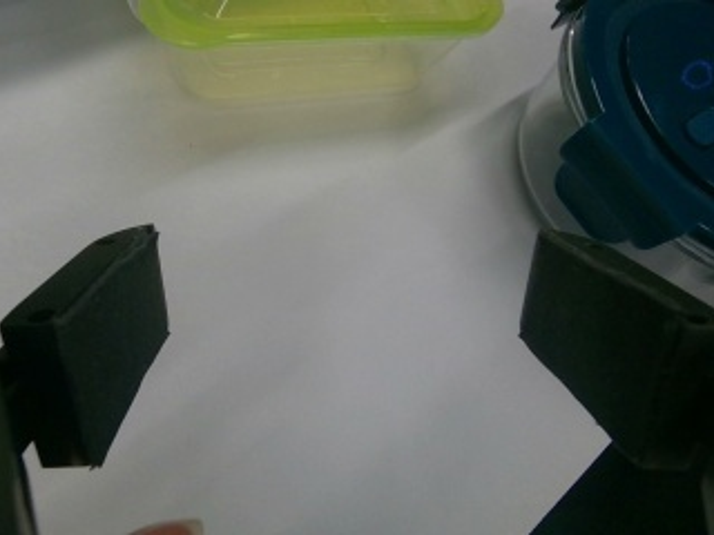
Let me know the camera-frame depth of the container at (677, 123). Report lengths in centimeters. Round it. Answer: The depth is 19 cm.
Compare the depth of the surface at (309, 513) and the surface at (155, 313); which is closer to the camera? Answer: Looks like the surface at (155, 313).
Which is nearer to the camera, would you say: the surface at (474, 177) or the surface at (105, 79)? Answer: Should be the surface at (105, 79).
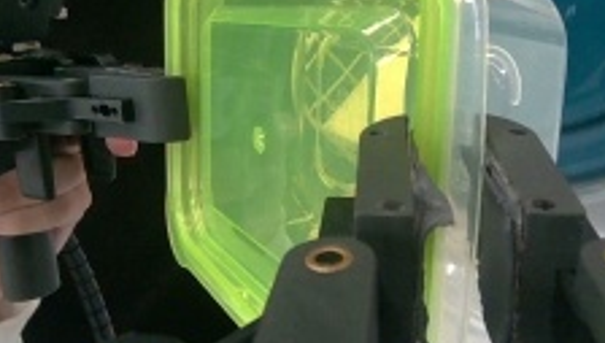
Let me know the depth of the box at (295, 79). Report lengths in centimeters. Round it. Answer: The depth is 21 cm.
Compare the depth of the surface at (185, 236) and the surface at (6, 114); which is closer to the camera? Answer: Looks like the surface at (6, 114).
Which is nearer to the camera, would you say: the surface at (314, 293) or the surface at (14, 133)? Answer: Should be the surface at (314, 293).
